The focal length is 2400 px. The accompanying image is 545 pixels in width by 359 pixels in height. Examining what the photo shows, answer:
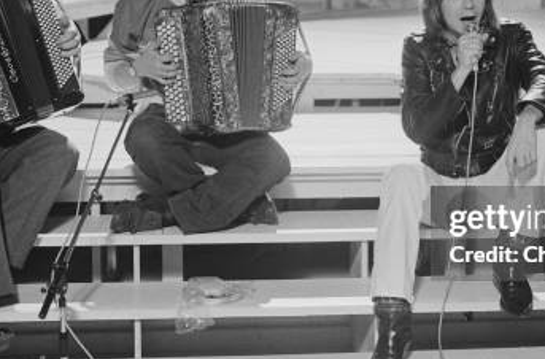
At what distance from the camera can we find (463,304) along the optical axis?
18.7 feet

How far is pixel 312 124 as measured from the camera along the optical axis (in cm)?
793

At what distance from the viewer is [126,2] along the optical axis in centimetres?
617

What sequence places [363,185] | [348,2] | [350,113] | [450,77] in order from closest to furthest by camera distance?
[450,77], [363,185], [350,113], [348,2]

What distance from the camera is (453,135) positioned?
18.3ft

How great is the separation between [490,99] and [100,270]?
1299 mm

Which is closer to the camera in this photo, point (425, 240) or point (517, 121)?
point (517, 121)

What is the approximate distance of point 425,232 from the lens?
5.75 meters

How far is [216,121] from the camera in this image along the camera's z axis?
5903 millimetres

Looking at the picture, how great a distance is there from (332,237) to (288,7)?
0.59 m

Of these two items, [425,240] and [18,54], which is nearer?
[18,54]

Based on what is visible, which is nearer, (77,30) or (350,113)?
(77,30)

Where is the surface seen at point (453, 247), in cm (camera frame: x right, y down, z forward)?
(45, 17, 599)

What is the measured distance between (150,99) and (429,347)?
978 millimetres

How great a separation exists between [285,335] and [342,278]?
227 millimetres

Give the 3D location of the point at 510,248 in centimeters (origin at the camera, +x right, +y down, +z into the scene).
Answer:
(55, 16, 555)

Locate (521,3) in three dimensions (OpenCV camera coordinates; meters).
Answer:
(2.16, -1.52, 20.70)

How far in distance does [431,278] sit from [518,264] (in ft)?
1.53

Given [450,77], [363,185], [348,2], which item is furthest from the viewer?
[348,2]

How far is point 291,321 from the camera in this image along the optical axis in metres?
6.39

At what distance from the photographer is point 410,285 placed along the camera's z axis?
5320mm

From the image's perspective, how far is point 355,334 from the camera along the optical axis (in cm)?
616

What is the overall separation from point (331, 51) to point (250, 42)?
4.12m
